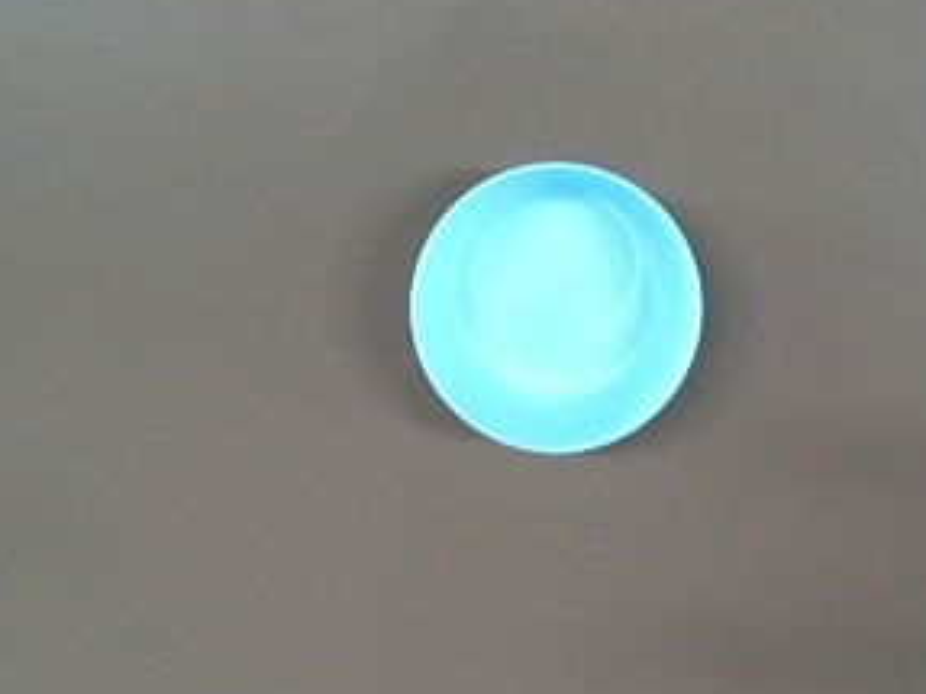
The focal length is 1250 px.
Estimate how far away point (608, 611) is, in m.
0.60
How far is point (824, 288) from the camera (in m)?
0.55
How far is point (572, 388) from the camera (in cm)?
56.3
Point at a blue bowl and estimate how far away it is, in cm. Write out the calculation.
Location: (553, 305)
Edges: (454, 409), (659, 203)
Size in the image = sqrt((659 - 454)**2 + (409 - 203)**2) = 291 px
Physical size ~ 12.1 cm
Distance = focal length * physical size / size in the image = 1250 * 12.1 / 291 = 52.0 cm
